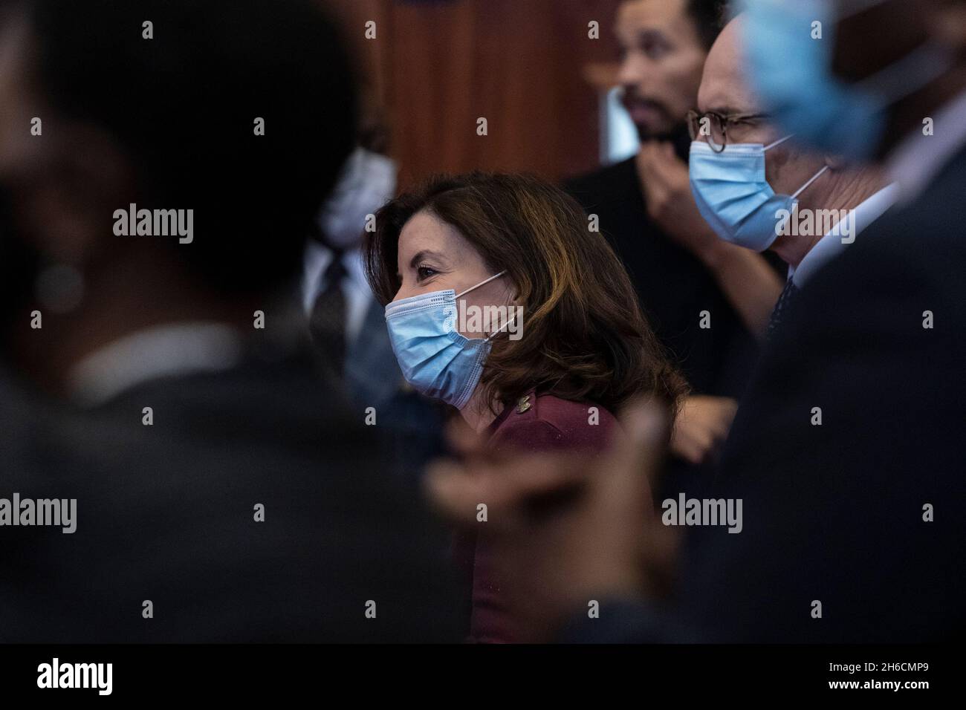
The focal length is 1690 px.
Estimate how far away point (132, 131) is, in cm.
119.5
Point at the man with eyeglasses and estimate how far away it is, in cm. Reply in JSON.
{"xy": [772, 177], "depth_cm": 168.9}
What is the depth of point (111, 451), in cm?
114.3
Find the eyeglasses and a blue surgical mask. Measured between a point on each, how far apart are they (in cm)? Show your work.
Eyeglasses: pixel (718, 127), depth ≈ 171.6 cm
Blue surgical mask: pixel (739, 192), depth ≈ 169.9 cm
Gap in the image plane ≈ 7.1 cm
Depth gap = 171.6 − 169.9 = 1.7 cm
Total distance = √(gap in the image plane² + depth gap²) = √(7.1² + 1.7²) = 7.3 cm
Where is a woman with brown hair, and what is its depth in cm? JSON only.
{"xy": [511, 327], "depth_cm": 166.2}
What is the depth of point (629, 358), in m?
1.67
